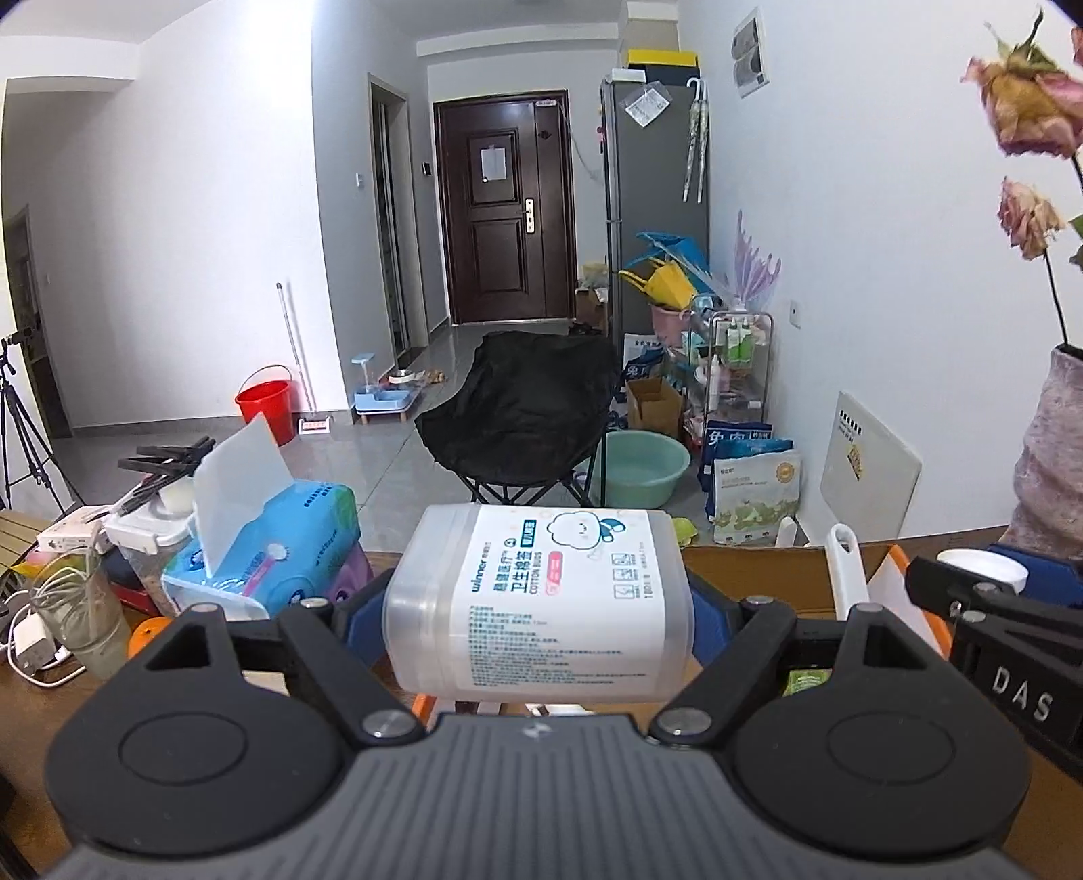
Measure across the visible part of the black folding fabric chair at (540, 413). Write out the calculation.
True span ≈ 54.2 cm
Edges: (427, 410), (610, 416)
Span in the image = √((610 - 427)² + (416 - 410)²) = 183 px
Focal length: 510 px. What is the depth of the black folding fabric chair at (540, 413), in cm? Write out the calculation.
Depth = focal length · true span / span in the image = 510 · 54.2 / 183 = 151.0 cm
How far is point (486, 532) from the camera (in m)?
0.132
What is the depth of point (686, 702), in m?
0.064
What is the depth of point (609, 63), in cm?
330.6
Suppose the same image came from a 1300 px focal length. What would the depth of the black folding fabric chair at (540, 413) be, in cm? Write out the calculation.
Depth = focal length · true span / span in the image = 1300 · 54.2 / 183 = 385.0 cm
